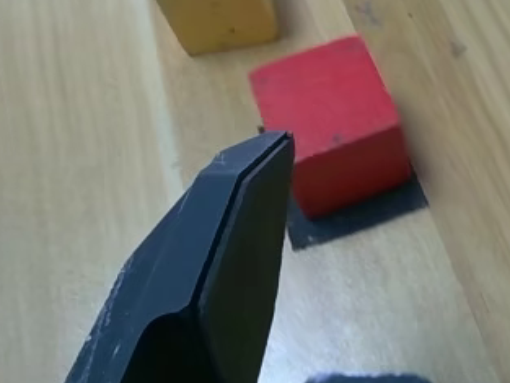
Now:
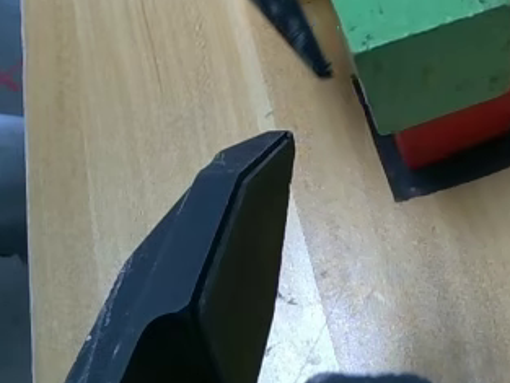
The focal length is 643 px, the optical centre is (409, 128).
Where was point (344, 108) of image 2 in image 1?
hidden
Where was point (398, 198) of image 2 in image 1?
[295, 246]
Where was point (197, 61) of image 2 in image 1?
[109, 111]
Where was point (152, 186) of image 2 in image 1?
[56, 237]
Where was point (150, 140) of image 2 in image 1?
[57, 191]
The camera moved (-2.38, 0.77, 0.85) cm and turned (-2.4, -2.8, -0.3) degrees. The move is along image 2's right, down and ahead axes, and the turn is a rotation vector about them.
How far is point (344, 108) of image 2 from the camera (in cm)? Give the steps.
Match in image 1: hidden, so can't triangulate
Depth by eye ~ 22.7 cm
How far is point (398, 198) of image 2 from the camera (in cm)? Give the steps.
Match in image 1: (295, 246)
Lens distortion: small
Without the rotation = (295, 246) rotated by (2.4, 2.8, 0.3) degrees = (327, 217)
Shift in x = 327 - 398 = -71 px
Pixels from centre = 327 - 409 = -82 px
Depth = (focal length * move right - pixels from centre * move ahead) / shift = (643 * (-2.38) - (-82) * 0.85) / (-71) = (-1530.34 - (-69.7)) / (-71) = -1460.64 / (-71) = 20.6 cm
